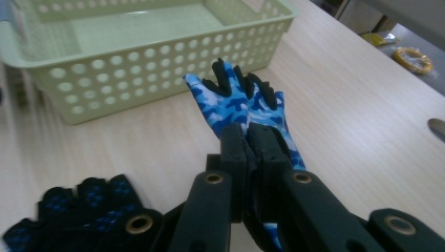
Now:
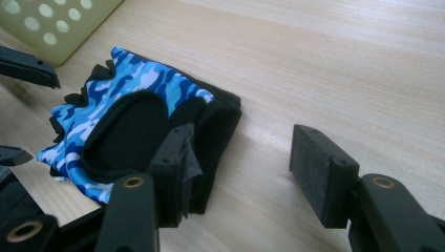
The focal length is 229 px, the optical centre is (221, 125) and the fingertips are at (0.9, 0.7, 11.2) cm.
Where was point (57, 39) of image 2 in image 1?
[83, 111]
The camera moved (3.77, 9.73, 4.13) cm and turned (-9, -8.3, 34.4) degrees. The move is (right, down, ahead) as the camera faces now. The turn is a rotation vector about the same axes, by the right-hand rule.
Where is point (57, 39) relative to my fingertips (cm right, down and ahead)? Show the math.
Same point in image 1: (83, 111)
Lens distortion: small
With the camera's turn undone = (83, 111) rotated by (9, 8.3, -34.4) degrees = (128, 145)
Shift in y = 145 − 39 = 106 px
Pixels from centre = 145 − 125 = 20 px
Depth = (focal length × move down − pixels from centre × move ahead) ÷ shift = (229 × 9.73 − 20 × 4.13) ÷ 106 = (2228.17 − 82.6) ÷ 106 = 2145.57 ÷ 106 = 20.2 cm
Right of the camera ≈ -14.7 cm
Down from the camera ≈ -7.8 cm
From the fingertips = (right, down, depth) − fingertips = (-14.7, -7.8, 20.2) − (0.9, 0.7, 11.2) = (-15.6, -8.5, 9.0) cm
Between the fingers? no
